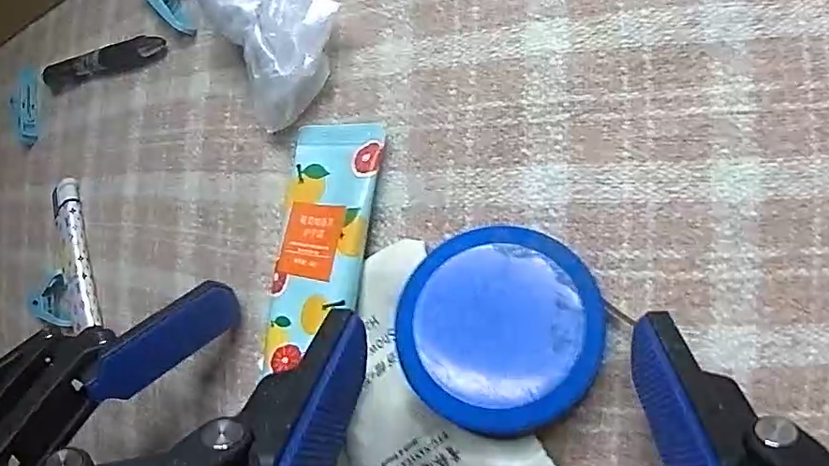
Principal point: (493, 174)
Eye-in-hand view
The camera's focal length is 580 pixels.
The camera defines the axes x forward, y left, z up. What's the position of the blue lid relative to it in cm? (13.0, 0.0, -3.3)
